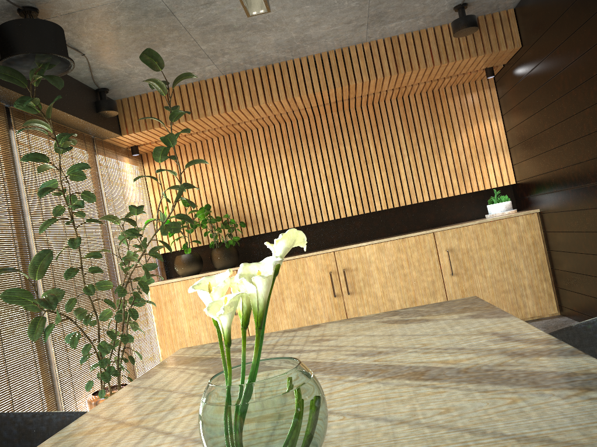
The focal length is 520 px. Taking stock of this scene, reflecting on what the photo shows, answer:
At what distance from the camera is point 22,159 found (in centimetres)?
397

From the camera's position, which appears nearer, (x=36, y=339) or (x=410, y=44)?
(x=36, y=339)

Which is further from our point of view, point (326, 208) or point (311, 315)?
point (326, 208)

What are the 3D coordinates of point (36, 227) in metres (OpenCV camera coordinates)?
(-2.29, 0.03, 4.51)

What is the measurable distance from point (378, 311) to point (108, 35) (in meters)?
4.16

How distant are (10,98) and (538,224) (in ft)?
18.5

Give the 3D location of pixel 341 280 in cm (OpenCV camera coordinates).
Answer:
(52, 70, 633)

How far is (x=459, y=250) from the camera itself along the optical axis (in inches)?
244

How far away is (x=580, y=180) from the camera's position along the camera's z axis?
4.90 m

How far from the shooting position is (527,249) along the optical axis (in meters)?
6.11

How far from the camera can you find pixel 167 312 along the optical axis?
21.5ft

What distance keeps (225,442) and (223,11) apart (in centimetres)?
408

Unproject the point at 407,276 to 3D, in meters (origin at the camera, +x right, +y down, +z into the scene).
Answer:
(1.31, 0.64, 6.25)

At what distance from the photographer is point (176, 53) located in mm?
5110

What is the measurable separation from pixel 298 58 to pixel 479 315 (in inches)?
166

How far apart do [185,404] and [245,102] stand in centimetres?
465

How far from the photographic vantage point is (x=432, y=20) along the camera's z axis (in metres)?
5.53

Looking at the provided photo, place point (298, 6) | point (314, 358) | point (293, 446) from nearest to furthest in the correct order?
point (293, 446) < point (314, 358) < point (298, 6)

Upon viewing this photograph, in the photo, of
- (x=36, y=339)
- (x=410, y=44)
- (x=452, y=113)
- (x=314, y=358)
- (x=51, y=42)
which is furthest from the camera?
(x=452, y=113)

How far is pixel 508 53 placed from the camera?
5813 millimetres

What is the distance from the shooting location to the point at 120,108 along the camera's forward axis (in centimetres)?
610

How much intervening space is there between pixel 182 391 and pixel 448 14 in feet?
16.0

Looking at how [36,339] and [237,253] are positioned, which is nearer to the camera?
[36,339]
